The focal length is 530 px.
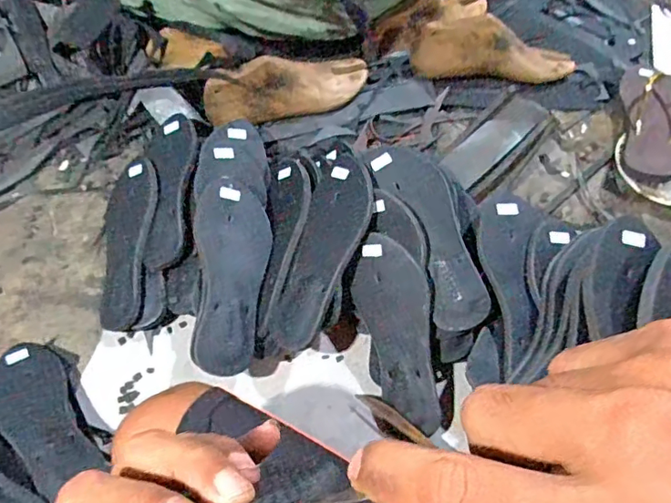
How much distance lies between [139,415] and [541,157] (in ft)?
2.10

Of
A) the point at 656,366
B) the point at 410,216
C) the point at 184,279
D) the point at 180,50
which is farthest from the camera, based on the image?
the point at 180,50

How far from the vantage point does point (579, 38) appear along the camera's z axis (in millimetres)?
891

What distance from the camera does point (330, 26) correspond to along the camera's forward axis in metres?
0.80

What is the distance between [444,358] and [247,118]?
1.436 ft

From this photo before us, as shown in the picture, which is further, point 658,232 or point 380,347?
point 658,232

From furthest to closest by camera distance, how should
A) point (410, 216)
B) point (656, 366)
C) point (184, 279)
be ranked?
point (184, 279) > point (410, 216) > point (656, 366)

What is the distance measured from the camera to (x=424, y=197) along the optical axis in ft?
2.04

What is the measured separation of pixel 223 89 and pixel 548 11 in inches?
23.57

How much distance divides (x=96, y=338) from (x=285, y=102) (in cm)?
42.1

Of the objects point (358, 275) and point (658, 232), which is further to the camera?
point (658, 232)

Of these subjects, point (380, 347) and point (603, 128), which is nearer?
point (380, 347)

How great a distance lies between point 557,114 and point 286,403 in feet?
1.90

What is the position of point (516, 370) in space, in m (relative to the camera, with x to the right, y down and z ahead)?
(0.189, 0.125, 0.556)

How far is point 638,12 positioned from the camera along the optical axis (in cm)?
94.5

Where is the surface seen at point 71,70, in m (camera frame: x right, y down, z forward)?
(-0.411, -0.281, 0.807)

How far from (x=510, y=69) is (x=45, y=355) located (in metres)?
0.78

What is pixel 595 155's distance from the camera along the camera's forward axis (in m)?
0.76

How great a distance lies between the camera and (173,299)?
0.67 meters

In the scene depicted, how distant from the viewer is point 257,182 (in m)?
0.70

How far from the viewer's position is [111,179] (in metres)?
0.78

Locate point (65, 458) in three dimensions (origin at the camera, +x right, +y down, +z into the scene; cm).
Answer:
(-29.6, 22.7, 56.8)

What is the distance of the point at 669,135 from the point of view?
750 millimetres
